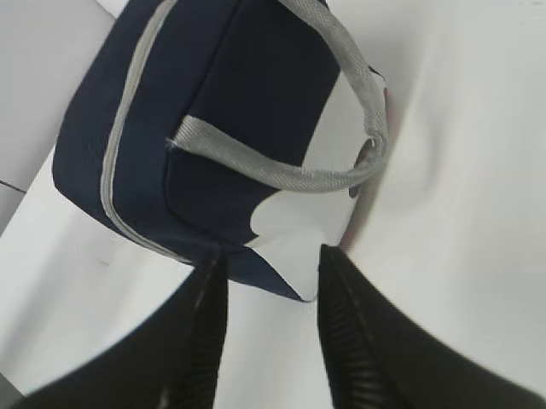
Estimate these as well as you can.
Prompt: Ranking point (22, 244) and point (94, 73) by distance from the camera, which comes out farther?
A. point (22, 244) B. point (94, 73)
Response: A

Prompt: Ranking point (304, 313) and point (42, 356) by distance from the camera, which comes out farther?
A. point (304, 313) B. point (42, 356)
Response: B

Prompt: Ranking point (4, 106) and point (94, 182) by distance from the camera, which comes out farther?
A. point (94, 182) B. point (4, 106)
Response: B

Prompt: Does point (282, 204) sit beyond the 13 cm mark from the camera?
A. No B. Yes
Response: B

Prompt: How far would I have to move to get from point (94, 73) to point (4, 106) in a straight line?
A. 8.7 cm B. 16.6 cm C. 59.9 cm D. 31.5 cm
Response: C

